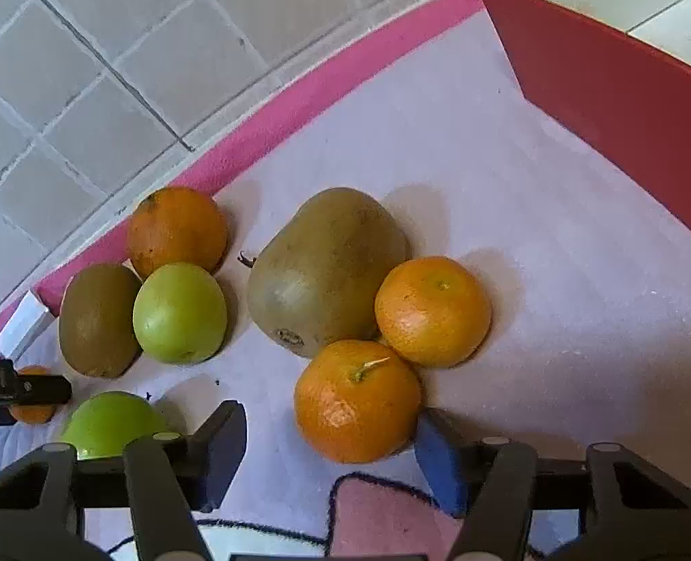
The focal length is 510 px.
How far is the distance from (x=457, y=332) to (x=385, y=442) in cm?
4.0

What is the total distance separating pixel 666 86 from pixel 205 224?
222 mm

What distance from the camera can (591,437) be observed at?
5.14 inches

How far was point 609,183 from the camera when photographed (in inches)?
6.91

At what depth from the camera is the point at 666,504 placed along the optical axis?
0.216ft

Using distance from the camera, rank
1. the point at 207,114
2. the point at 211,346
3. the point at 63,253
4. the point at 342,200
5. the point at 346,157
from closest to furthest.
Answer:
1. the point at 342,200
2. the point at 211,346
3. the point at 346,157
4. the point at 207,114
5. the point at 63,253

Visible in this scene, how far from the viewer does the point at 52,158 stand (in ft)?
1.045

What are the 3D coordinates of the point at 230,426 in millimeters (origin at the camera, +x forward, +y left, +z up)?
(122, 29, -36)

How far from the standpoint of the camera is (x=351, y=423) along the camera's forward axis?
15.1cm

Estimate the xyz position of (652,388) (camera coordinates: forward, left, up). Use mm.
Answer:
(128, -89, -31)

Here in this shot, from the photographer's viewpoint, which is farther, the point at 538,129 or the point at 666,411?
the point at 538,129

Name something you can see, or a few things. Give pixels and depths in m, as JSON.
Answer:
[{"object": "mandarin", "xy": [357, 401], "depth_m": 0.152}]

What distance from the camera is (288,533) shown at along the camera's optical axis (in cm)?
16.3

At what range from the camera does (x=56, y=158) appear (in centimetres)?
31.9

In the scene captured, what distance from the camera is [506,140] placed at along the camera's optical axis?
0.216m

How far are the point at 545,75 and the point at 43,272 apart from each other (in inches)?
15.36

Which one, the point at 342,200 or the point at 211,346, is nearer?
the point at 342,200

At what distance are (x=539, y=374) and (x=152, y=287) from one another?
171mm
